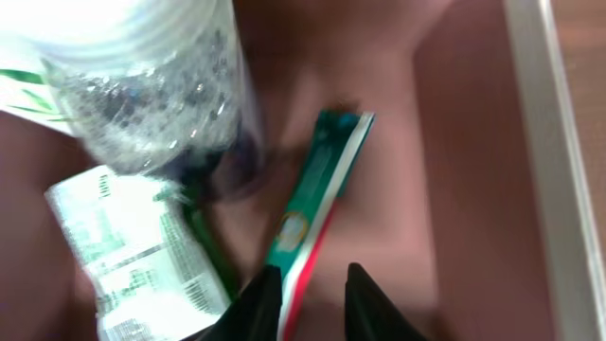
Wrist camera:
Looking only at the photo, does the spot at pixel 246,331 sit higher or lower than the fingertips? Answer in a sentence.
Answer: In the photo, the spot at pixel 246,331 appears lower than the fingertips.
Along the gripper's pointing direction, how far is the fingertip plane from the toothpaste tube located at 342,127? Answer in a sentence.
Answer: The forward distance from the fingertips along the gripper's axis to the toothpaste tube located at 342,127 is 75 mm.
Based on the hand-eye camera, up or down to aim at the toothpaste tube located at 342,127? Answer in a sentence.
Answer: To be aimed dead at the toothpaste tube located at 342,127, I should move in my camera view up.
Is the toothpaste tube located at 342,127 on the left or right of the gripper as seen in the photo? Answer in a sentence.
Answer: Relative to my fingers, the toothpaste tube located at 342,127 is on my right.
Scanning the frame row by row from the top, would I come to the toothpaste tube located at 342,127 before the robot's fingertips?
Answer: Yes.
